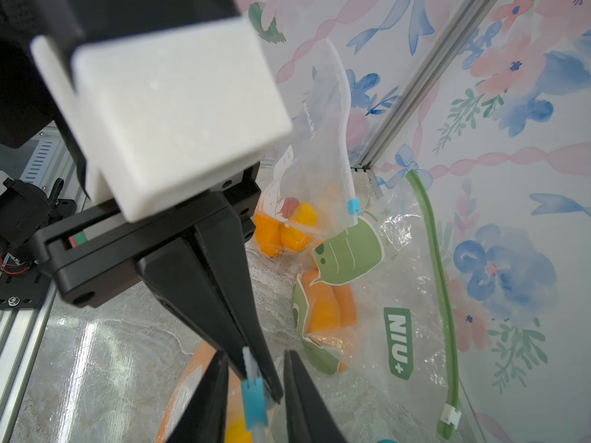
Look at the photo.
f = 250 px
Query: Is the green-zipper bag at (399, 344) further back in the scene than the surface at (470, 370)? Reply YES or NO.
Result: NO.
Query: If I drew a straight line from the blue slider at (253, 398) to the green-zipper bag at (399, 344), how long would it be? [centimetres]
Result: Approx. 24.2 cm.
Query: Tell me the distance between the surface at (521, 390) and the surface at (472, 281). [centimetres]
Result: Approx. 16.5 cm.
